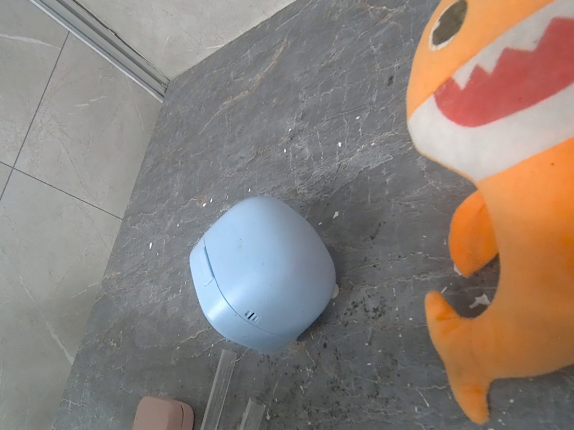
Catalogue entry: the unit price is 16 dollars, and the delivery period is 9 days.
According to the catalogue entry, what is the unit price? 16 dollars
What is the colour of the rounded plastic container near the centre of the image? Light blue
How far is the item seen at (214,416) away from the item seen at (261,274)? Just about 176 mm.
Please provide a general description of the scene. A rounded, light blue plastic container rests on a dark grey, stone-patterned surface scattered with small specks of debris. An orange and white plush shark with a red mouth lies on the right, and part of a small pinkish object is visible at the bottom. Pale grey tiles appear along the left side.
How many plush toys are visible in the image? One
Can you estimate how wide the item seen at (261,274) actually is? I'd put it at 96 mm.
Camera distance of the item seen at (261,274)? 227 mm.
